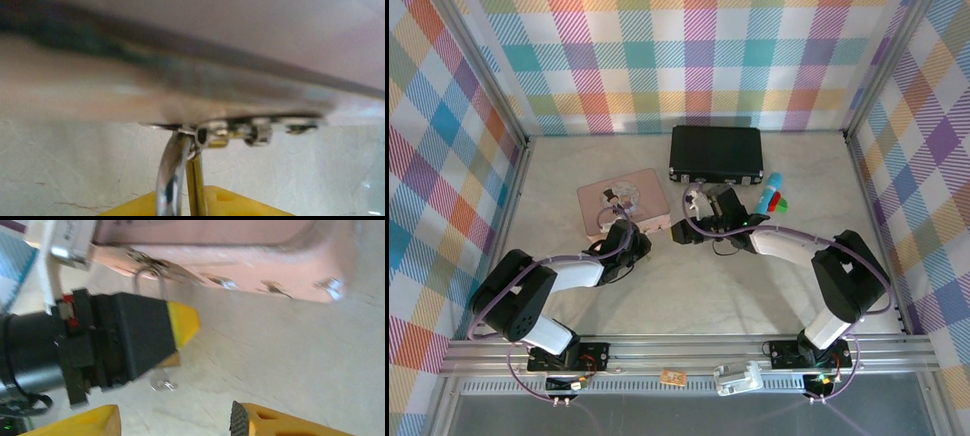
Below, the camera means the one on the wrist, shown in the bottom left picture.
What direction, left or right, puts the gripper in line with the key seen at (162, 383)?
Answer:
Pretty sure it's left.
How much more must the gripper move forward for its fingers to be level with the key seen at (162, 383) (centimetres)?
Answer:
12.8 centimetres from the fingertips.
